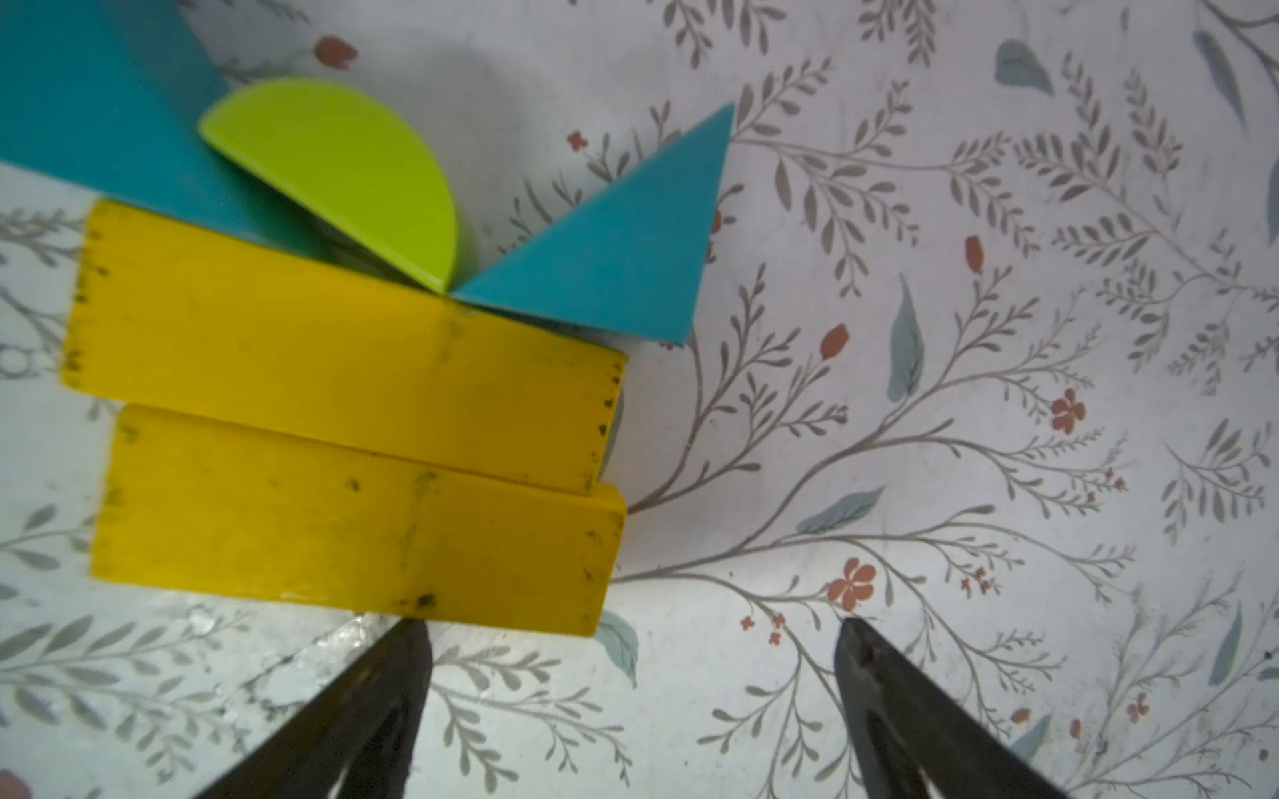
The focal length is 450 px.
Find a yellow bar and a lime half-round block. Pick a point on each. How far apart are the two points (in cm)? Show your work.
Yellow bar: pixel (220, 328), depth ~ 7.6 cm
Lime half-round block: pixel (304, 131), depth ~ 6.3 cm
Offset across the image ~ 3.4 cm
Depth offset = 7.6 - 6.3 = 1.3 cm
Distance = sqrt(offset across the image**2 + depth offset**2) = sqrt(3.4**2 + 1.3**2) = 3.6 cm
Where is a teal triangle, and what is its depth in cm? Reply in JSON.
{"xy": [610, 270], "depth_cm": 7.6}
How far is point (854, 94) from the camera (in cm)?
11.4
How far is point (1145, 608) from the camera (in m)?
0.169
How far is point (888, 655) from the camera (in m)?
0.080
